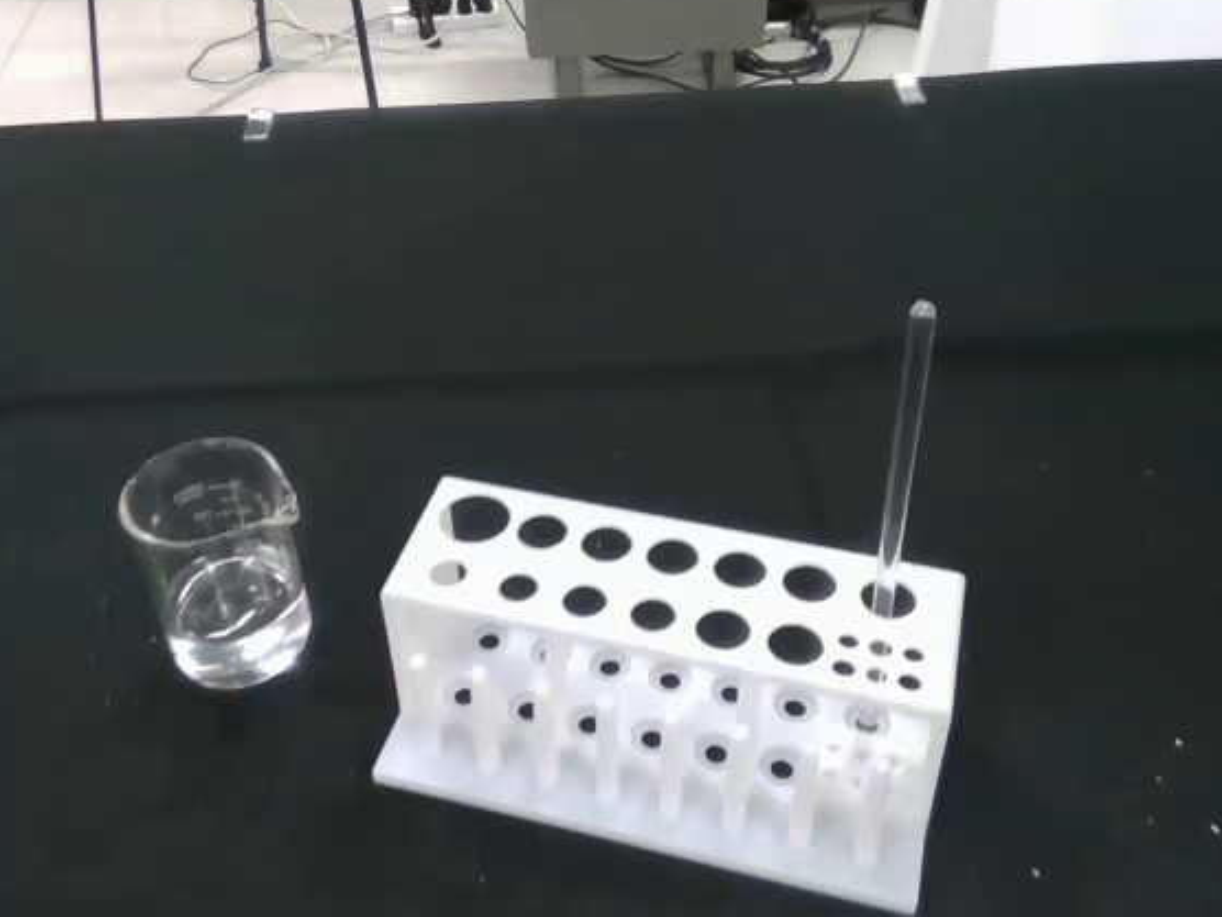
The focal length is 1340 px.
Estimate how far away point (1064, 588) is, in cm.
65.2
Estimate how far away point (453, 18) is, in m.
2.908
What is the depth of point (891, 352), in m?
0.794
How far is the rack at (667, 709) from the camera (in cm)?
53.6
